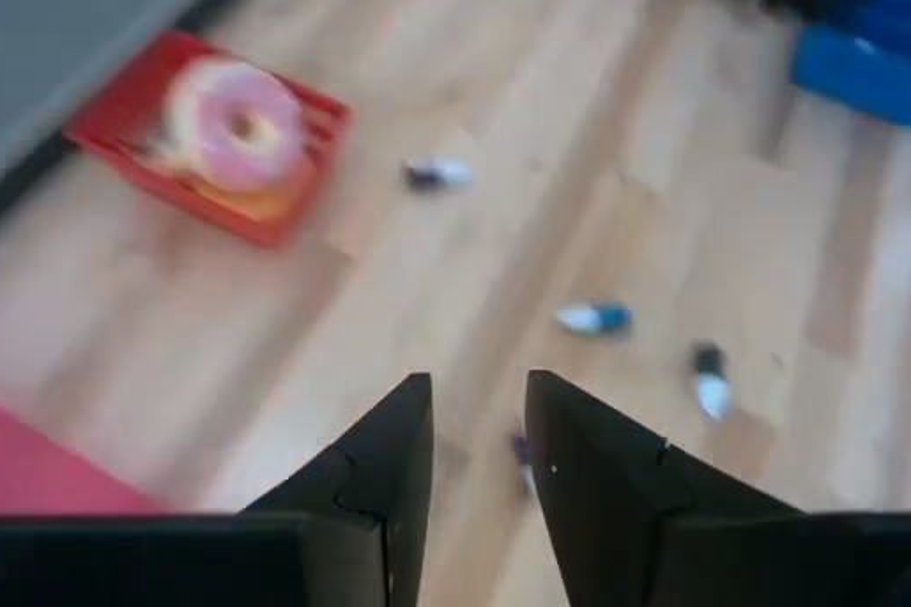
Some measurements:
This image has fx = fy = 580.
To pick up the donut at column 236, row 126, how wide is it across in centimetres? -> Approximately 8.2 cm.
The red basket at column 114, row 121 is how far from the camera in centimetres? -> Estimated at 38.3 cm.
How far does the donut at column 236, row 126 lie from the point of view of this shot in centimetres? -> Somewhere near 36.0 cm.
